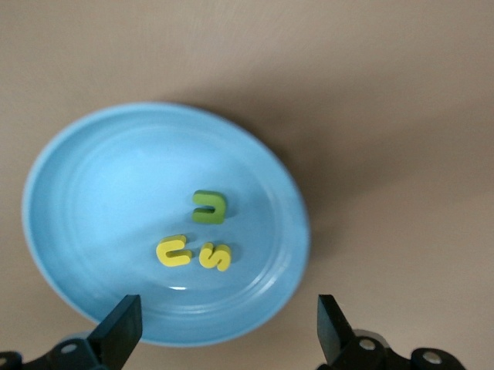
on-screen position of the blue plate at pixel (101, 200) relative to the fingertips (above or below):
above
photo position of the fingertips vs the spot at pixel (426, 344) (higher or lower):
higher
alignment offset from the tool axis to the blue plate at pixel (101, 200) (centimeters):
left by 10, up by 5
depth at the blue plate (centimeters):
22
